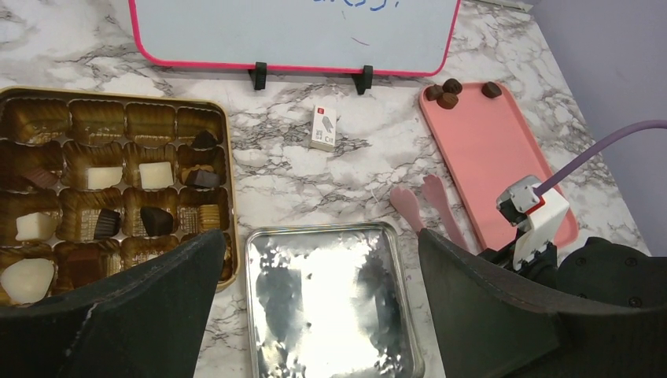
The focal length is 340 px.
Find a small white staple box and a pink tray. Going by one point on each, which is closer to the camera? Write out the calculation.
Small white staple box: at (322, 135), depth ≈ 42.5 cm
Pink tray: at (489, 149), depth ≈ 56.3 cm
Comparison: 42.5 < 56.3
Closer to the camera: small white staple box
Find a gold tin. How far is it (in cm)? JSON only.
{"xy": [70, 130], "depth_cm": 29.4}
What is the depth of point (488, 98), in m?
0.610
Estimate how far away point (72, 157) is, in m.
0.287
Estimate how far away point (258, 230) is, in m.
0.364
